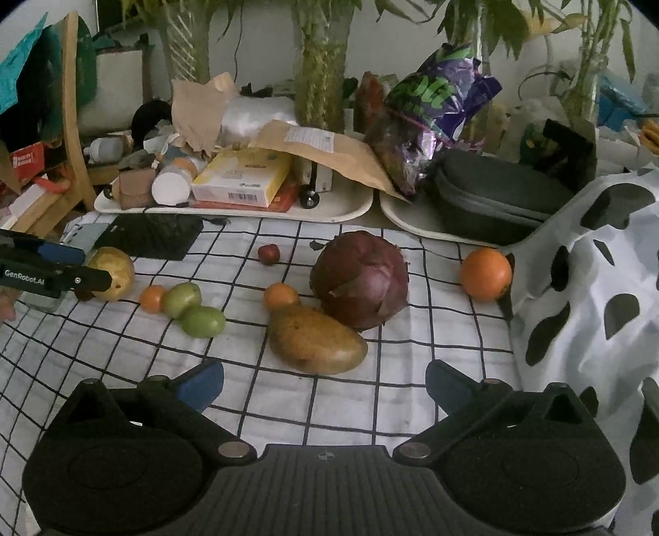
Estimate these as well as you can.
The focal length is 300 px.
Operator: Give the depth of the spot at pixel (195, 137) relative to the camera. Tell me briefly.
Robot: The spot at pixel (195, 137) sits 35.5 centimetres from the camera.
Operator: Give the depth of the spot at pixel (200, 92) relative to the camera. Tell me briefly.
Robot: The spot at pixel (200, 92) sits 36.1 centimetres from the camera.
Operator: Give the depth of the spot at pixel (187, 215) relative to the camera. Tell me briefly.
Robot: The spot at pixel (187, 215) sits 34.7 centimetres from the camera.
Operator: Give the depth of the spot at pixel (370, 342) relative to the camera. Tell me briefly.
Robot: The spot at pixel (370, 342) sits 24.8 centimetres from the camera.
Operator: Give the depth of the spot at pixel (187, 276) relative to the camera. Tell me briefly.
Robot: The spot at pixel (187, 276) sits 29.3 centimetres from the camera.
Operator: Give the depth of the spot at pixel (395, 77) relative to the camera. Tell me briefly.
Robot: The spot at pixel (395, 77) sits 61.8 centimetres from the camera.
